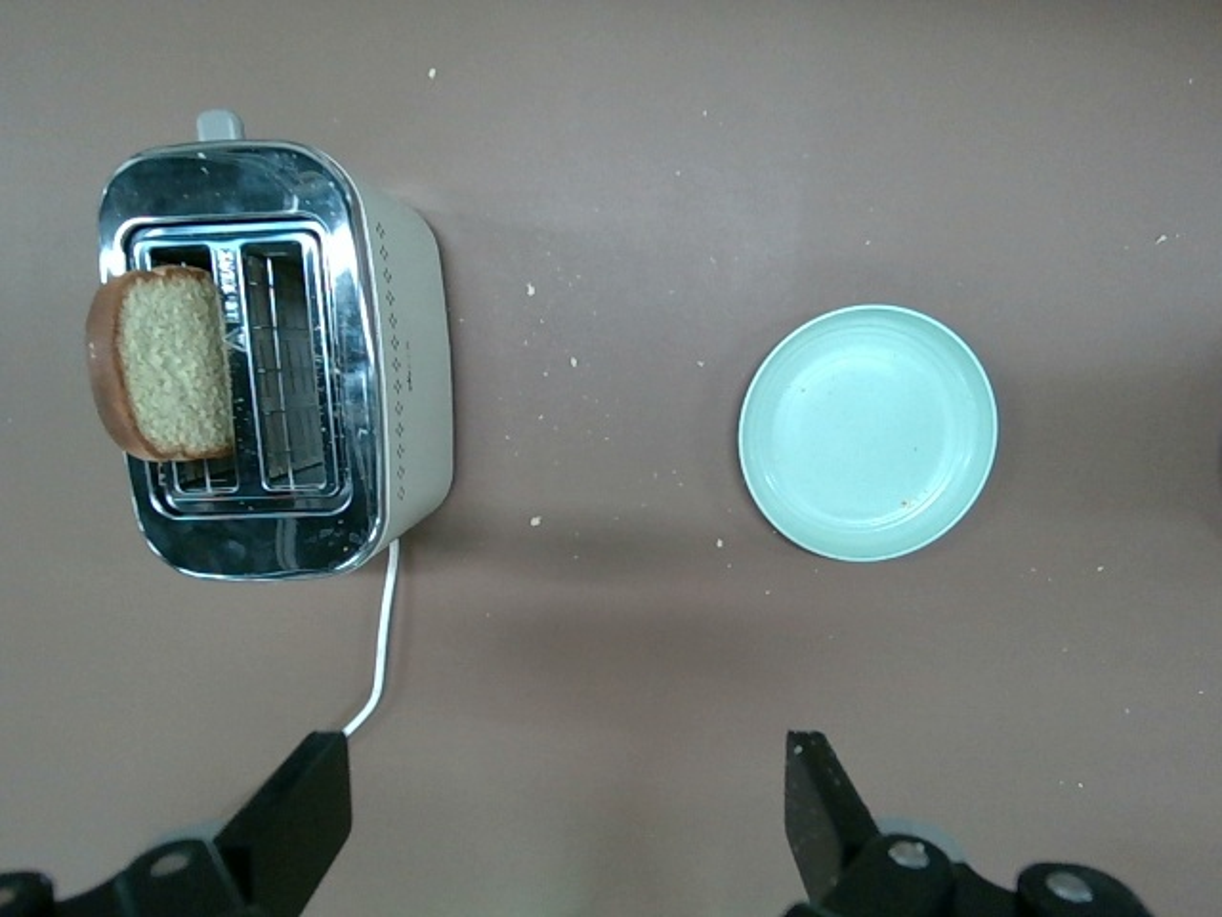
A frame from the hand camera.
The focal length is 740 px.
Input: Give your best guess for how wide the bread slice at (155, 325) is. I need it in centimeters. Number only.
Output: 6.8
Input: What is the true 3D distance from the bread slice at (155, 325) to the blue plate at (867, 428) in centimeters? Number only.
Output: 48.3
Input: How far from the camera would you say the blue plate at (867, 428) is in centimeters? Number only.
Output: 58.1
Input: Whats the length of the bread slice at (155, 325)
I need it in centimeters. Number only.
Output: 9.8
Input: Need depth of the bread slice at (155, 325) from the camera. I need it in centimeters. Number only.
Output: 38.4
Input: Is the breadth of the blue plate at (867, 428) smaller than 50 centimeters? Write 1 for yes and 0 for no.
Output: 1
